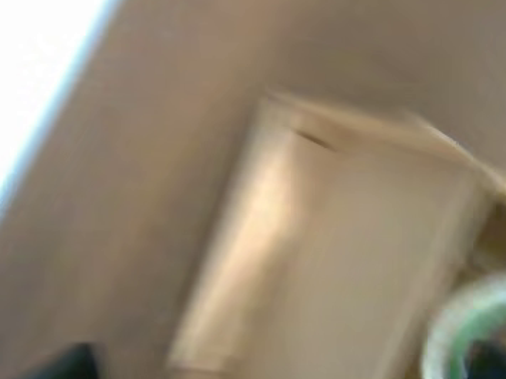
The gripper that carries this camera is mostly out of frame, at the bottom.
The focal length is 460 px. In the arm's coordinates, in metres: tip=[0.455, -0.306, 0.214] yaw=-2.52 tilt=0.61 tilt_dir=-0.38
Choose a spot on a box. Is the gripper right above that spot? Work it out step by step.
Box: at (368, 215)
Going straight down, the gripper lands at: (387, 288)
Error right in the image ≈ -0.016 m
Error up in the image ≈ 0.035 m
Image right, in the arm's axes = (cos(yaw), sin(yaw)) = (cos(-2.52), sin(-2.52)) = (-0.813, -0.582)
Image up, in the arm's axes = (-sin(yaw), cos(yaw)) = (0.582, -0.813)
Move = error right × image right + error up × image up = -0.016 × (-0.813, -0.582) + 0.035 × (0.582, -0.813) = (0.033, -0.019) m
New position = tip + move = (0.455, -0.306) + (0.033, -0.019) = (0.488, -0.325) m
Length of the move = √(0.033² + (-0.019)²) = 0.038 m
Lined up (within 0.02 m)? 0.038 ≥ 0.02, so no
